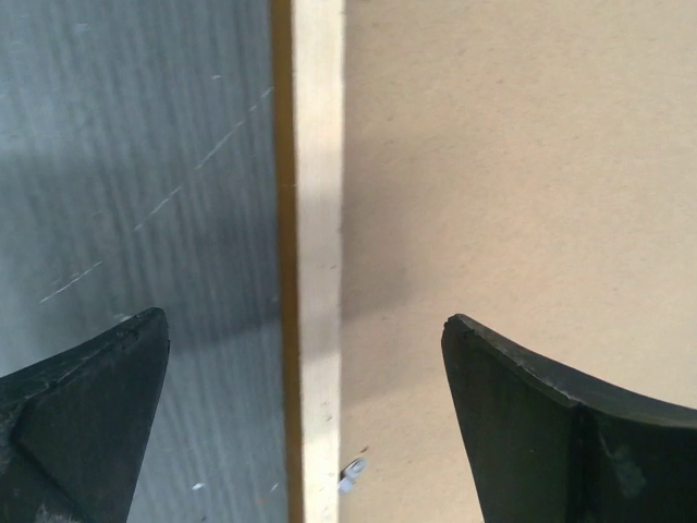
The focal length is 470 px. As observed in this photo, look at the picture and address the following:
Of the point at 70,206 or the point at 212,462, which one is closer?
the point at 70,206

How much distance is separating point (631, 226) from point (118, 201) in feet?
0.75

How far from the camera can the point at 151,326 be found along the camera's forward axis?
0.429ft

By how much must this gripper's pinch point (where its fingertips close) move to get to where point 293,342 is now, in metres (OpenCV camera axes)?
(-0.005, 0.008, 0.014)

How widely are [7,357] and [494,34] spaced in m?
0.19

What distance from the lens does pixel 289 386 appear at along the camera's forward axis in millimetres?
176

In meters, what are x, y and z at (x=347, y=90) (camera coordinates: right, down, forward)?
(0.000, -0.052, 0.145)

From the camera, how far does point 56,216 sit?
0.13 meters

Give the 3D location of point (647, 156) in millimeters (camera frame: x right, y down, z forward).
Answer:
(136, -48, 224)

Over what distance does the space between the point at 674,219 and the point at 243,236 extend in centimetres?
22.3

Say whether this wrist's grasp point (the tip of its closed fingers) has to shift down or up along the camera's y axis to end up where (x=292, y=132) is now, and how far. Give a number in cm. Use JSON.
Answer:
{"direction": "up", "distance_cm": 5.7}

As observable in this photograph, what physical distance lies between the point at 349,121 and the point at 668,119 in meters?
0.16

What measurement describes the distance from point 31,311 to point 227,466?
9.4cm

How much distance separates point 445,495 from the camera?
24.5cm

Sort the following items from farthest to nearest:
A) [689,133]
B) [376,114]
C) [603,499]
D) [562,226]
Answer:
1. [689,133]
2. [562,226]
3. [376,114]
4. [603,499]

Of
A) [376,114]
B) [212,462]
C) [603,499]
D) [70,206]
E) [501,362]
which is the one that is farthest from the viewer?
[212,462]

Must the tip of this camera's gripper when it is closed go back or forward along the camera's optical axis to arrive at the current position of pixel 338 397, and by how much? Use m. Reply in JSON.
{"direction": "forward", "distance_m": 0.024}

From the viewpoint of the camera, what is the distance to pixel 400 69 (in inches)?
5.92

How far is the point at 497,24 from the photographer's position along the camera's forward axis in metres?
0.16

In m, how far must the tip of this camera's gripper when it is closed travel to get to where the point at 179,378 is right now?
0.05

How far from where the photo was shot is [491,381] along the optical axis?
0.367 ft

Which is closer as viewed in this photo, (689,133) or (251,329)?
(251,329)

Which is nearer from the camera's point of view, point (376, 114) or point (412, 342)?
point (376, 114)

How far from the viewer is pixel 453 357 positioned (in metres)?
0.14

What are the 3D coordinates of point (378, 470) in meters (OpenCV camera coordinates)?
(0.013, 0.094, 0.211)

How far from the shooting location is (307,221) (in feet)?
0.47

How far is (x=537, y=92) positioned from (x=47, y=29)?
6.32 inches
